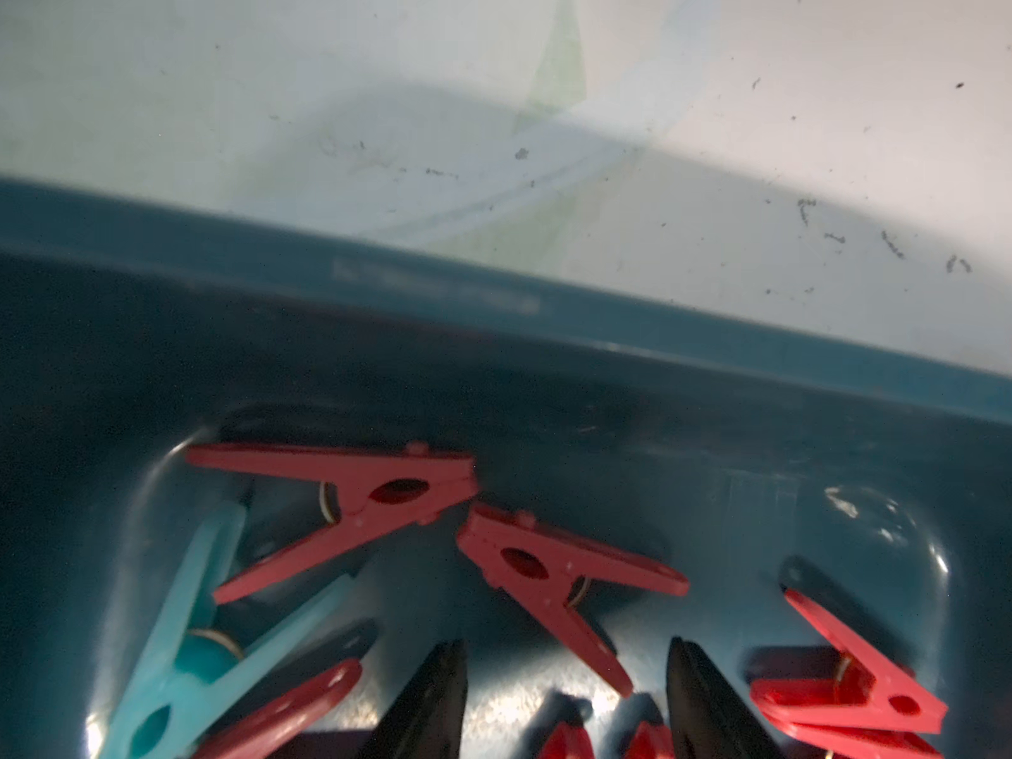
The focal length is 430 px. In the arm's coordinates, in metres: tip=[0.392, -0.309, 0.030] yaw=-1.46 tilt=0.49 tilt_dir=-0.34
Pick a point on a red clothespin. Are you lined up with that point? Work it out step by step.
Red clothespin: at (530, 560)
Spot straight below the gripper: (562, 630)
Offset right in the picture: about -0.007 m
Offset up in the picture: about 0.016 m
Picture right, in the arm's axes = (cos(yaw), sin(yaw)) = (cos(-1.46), sin(-1.46)) = (0.111, -0.994)
Picture up, in the arm's axes = (-sin(yaw), cos(yaw)) = (0.994, 0.111)
Move = offset right * picture right + offset up * picture up = -0.007 * (0.111, -0.994) + 0.016 * (0.994, 0.111) = (0.015, 0.009) m
Target = tip + move = (0.392, -0.309) + (0.015, 0.009) = (0.407, -0.300) m
Distance to move = sqrt(0.015^2 + 0.009^2) = 0.017 m
Lined up (within 0.02 m)? 0.017 < 0.02, so yes
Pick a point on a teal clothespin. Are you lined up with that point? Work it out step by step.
Teal clothespin: at (193, 678)
Spot straight below the gripper: (562, 630)
Offset right in the picture: about -0.074 m
Offset up in the picture: about 0.001 m
Picture right, in the arm's axes = (cos(yaw), sin(yaw)) = (cos(-1.46), sin(-1.46)) = (0.111, -0.994)
Picture up, in the arm's axes = (-sin(yaw), cos(yaw)) = (0.994, 0.111)
Move = offset right * picture right + offset up * picture up = -0.074 * (0.111, -0.994) + 0.001 * (0.994, 0.111) = (-0.007, 0.074) m
Target = tip + move = (0.392, -0.309) + (-0.007, 0.074) = (0.385, -0.235) m
Distance to move = sqrt((-0.007)^2 + 0.074^2) = 0.074 m
Lined up (within 0.02 m)? 0.074 >= 0.02, so no
